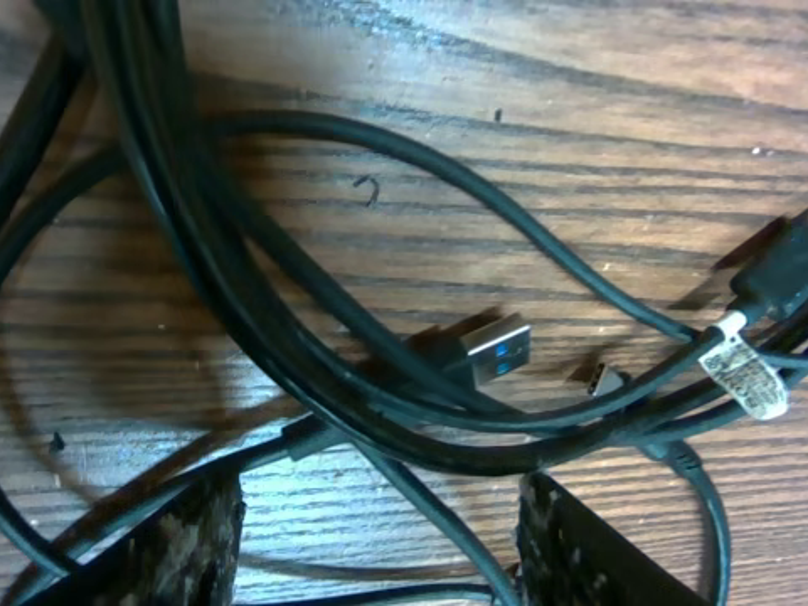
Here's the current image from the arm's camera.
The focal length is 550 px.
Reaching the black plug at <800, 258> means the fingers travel 0.084 meters right, 0.032 meters up and 0.032 meters forward.
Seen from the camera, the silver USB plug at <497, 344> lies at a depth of 0.104 meters.
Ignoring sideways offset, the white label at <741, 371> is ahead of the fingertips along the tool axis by 0.020 meters.
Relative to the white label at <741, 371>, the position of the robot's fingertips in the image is lower.
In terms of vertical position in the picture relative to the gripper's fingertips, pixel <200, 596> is further down.
